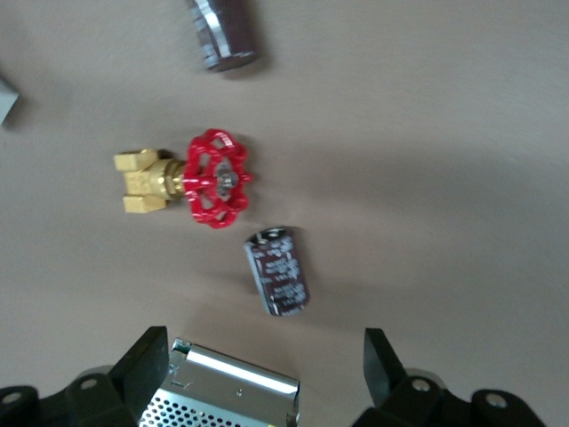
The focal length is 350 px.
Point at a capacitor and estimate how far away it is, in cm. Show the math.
Location: (277, 271)
Edge pixels: (265, 230), (292, 314)
Size in the image = sqrt((292 - 265)^2 + (314 - 230)^2) = 88 px
Physical size: about 5.3 cm
Depth = focal length * physical size / size in the image = 350 * 5.3 / 88 = 21.1 cm
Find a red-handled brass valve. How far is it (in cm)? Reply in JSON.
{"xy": [213, 178], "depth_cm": 16.5}
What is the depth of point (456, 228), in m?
0.206
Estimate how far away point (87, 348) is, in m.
0.260
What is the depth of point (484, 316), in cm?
22.3
